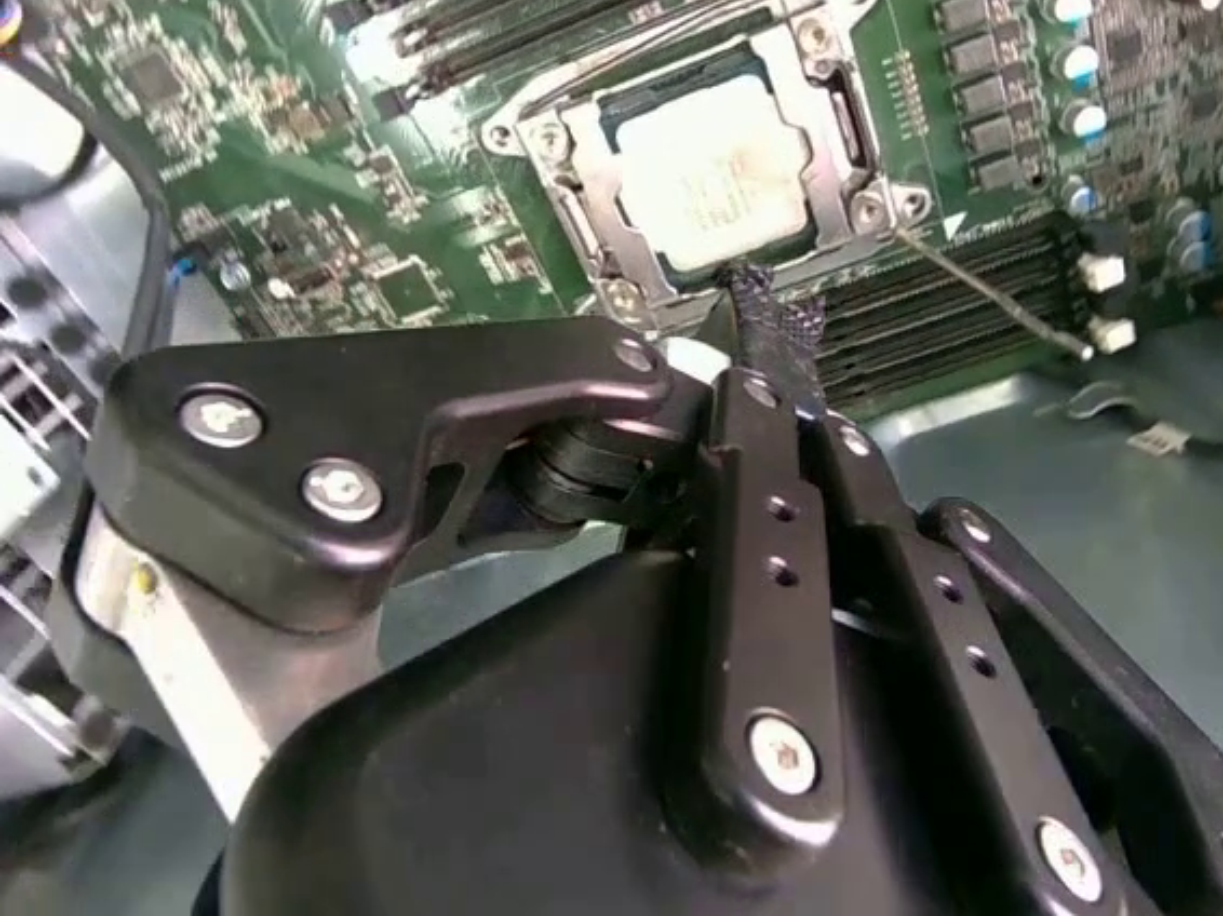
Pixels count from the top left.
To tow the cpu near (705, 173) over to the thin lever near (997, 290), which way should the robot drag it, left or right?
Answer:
Right
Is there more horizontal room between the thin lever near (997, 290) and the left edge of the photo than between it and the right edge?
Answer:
Yes
